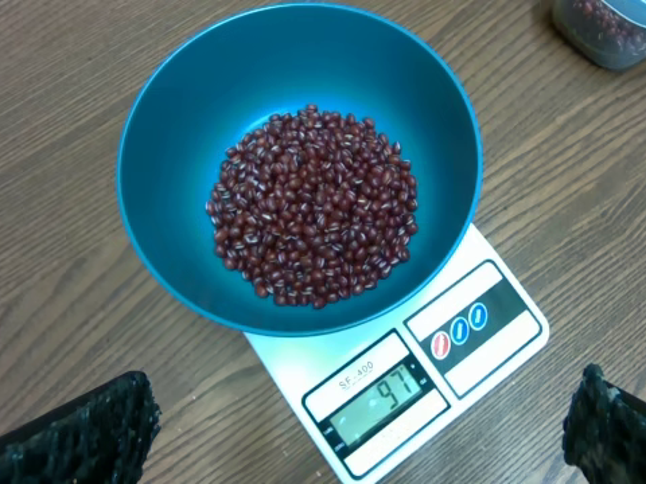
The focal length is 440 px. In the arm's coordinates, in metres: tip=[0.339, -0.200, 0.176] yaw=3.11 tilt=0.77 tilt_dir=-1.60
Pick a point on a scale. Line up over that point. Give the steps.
Scale: pixel (377, 381)
Where the gripper would land: (365, 390)
Gap right in the picture ~ 0.007 m
Gap up in the picture ~ 0.004 m
Picture right, in the arm's axes = (cos(yaw), sin(yaw)) = (cos(3.11), sin(3.11)) = (-1.000, 0.032)
Picture up, in the arm's axes = (-sin(yaw), cos(yaw)) = (-0.032, -1.000)
Move = gap right * picture right + gap up * picture up = 0.007 * (-1.000, 0.032) + 0.004 * (-0.032, -1.000) = (-0.007, -0.004) m
Goal = tip + move = (0.339, -0.200) + (-0.007, -0.004) = (0.332, -0.204) m
Distance to move = sqrt((-0.007)**2 + (-0.004)**2) = 0.008 m
Already lined up (within 0.02 m)? 0.008 < 0.02, so yes
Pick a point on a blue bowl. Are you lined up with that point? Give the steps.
Blue bowl: pixel (288, 55)
Where the gripper would land: (365, 390)
Gap right in the picture ~ -0.047 m
Gap up in the picture ~ 0.180 m
Picture right, in the arm's axes = (cos(yaw), sin(yaw)) = (cos(3.11), sin(3.11)) = (-1.000, 0.032)
Picture up, in the arm's axes = (-sin(yaw), cos(yaw)) = (-0.032, -1.000)
Move = gap right * picture right + gap up * picture up = -0.047 * (-1.000, 0.032) + 0.180 * (-0.032, -1.000) = (0.041, -0.182) m
Goal = tip + move = (0.339, -0.200) + (0.041, -0.182) = (0.380, -0.382) m
Distance to move = sqrt(0.041**2 + (-0.182)**2) = 0.187 m
Lined up (within 0.02 m)? 0.187 >= 0.02, so no
